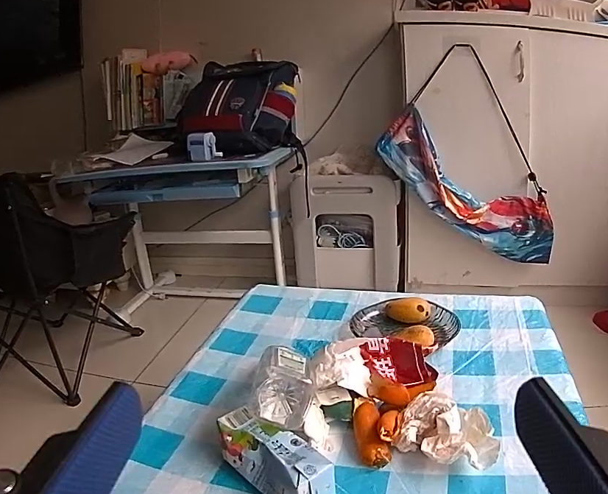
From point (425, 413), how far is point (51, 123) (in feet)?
6.95

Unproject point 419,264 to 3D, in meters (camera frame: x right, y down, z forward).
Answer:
(0.385, 0.058, 1.481)

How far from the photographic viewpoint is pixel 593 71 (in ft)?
3.73

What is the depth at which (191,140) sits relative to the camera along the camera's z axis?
48.09 inches

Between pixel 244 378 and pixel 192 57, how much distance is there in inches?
57.46

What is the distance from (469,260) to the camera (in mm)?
1434

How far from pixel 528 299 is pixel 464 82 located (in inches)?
33.37

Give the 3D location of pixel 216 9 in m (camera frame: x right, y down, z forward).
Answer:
(-0.347, -0.913, 1.553)

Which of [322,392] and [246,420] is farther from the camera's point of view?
[322,392]

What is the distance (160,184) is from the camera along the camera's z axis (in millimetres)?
1368

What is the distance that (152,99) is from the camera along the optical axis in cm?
160.4

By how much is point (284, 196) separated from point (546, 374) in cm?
120.6

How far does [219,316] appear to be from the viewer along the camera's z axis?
5.239 feet

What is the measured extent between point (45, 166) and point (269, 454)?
2.10 metres

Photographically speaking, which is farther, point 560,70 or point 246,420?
point 560,70

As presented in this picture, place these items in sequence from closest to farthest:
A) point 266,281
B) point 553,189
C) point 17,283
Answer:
1. point 17,283
2. point 553,189
3. point 266,281

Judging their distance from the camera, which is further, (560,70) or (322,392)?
(560,70)

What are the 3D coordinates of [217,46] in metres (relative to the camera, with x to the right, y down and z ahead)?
(-0.339, -0.774, 1.603)

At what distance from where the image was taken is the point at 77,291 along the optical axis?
1622 millimetres

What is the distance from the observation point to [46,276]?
1.08 metres

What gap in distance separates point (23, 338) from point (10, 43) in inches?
54.96

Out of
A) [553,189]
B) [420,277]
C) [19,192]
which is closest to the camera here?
[19,192]

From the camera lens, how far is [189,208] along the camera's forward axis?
1.81m
